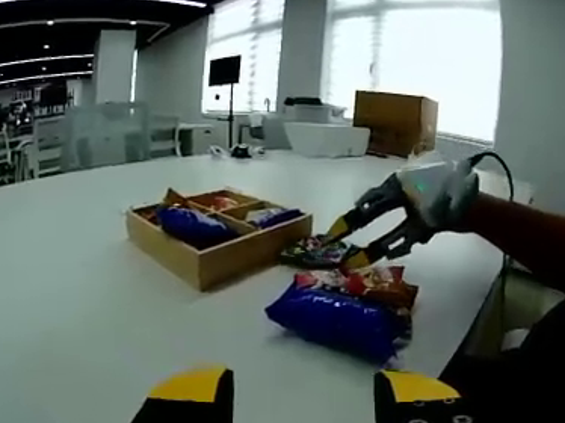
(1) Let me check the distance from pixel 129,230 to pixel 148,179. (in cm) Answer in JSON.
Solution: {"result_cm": 44.9}
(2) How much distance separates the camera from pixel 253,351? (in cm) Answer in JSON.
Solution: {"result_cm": 24.9}
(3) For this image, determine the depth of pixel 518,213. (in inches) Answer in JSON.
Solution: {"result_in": 12.5}
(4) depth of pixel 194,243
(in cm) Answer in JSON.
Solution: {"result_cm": 37.1}
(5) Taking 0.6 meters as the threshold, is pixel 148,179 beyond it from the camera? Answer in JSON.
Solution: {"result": true}
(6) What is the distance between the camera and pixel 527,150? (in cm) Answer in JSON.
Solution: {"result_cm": 173.1}
